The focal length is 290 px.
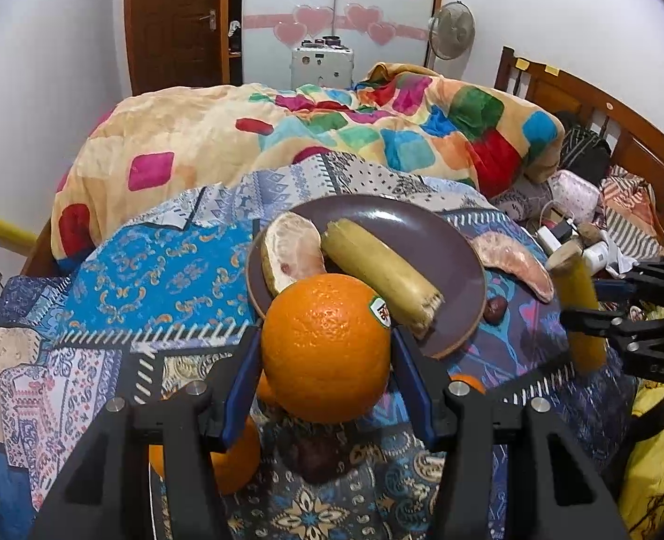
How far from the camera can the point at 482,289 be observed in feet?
0.683

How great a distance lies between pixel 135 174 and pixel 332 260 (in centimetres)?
43.1

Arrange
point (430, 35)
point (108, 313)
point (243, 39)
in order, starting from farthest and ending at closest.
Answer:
point (243, 39), point (430, 35), point (108, 313)

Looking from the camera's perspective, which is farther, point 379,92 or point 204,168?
point 379,92

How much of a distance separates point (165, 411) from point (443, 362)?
0.585ft

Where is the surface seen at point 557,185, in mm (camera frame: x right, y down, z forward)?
(767, -277, 725)

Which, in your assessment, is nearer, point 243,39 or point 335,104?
point 335,104

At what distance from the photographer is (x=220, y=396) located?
2.81 inches

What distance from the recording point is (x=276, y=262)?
0.207 m

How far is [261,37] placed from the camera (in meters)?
1.392

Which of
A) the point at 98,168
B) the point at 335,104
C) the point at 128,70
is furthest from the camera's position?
the point at 128,70

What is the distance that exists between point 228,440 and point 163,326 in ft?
0.562

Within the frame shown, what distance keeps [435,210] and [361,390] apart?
0.267m

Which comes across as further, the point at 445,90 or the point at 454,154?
the point at 445,90

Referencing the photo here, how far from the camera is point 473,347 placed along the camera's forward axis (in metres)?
0.196

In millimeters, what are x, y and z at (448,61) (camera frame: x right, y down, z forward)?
(798, -1396, 1460)

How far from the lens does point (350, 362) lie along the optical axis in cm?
9.5

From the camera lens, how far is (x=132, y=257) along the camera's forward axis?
23.9 centimetres

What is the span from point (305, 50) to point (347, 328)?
1738 mm

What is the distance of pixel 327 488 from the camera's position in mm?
128

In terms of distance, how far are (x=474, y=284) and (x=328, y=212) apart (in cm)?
15.6

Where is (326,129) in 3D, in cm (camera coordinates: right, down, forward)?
(-1.2, -30.9, 58.4)

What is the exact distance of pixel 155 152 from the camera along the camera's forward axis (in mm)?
443
